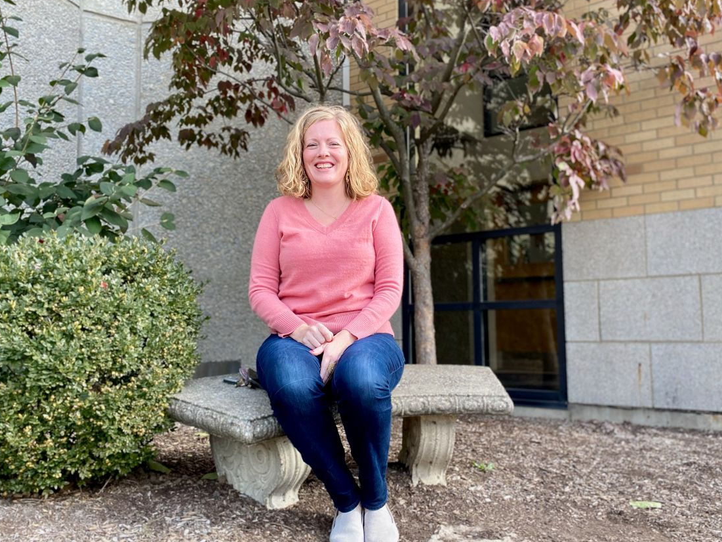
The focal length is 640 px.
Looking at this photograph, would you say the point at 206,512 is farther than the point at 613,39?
No

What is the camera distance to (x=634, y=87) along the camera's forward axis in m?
4.37

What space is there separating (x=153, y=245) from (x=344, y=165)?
924 millimetres

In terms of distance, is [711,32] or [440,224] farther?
[440,224]

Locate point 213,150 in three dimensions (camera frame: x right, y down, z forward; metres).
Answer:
(-1.26, -1.03, 5.53)

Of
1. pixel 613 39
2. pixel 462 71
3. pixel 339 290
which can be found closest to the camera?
pixel 339 290

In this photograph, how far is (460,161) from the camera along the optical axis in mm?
5050

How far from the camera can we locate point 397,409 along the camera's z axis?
2.43 metres

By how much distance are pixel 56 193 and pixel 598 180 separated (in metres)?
3.22

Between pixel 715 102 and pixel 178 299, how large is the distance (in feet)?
10.3

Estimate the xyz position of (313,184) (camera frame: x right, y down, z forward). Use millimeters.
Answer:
(-188, -347, 2566)

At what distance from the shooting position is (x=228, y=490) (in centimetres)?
257

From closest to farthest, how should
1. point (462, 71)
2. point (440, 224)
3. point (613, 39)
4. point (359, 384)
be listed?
point (359, 384)
point (613, 39)
point (462, 71)
point (440, 224)

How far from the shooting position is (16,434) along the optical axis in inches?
89.5

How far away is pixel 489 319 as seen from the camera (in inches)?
196

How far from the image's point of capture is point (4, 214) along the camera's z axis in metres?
2.90

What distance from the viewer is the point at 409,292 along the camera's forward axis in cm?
538

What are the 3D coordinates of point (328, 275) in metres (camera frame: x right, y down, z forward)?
(-0.12, 0.02, 2.44)

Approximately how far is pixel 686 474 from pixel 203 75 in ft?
12.4

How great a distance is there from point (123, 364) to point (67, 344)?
0.20 meters

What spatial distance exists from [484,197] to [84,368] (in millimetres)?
3392

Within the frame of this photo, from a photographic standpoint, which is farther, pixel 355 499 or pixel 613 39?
pixel 613 39

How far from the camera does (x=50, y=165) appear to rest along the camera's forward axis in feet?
15.4
